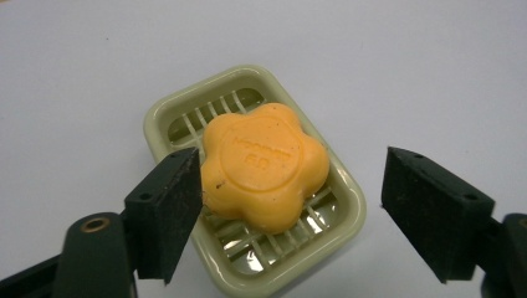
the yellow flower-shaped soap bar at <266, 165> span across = 0.056 meters
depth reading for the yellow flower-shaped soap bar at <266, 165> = 0.120 meters
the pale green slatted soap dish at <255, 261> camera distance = 0.140 meters
